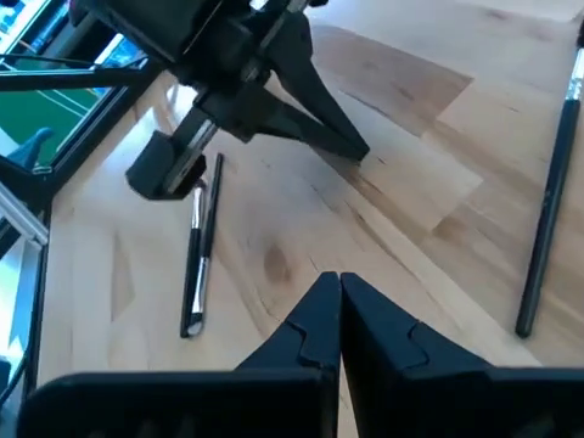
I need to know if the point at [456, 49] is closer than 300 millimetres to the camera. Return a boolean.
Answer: true
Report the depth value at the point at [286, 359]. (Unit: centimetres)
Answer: Estimated at 6.0 centimetres.
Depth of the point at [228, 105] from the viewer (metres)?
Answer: That's 0.203 metres.
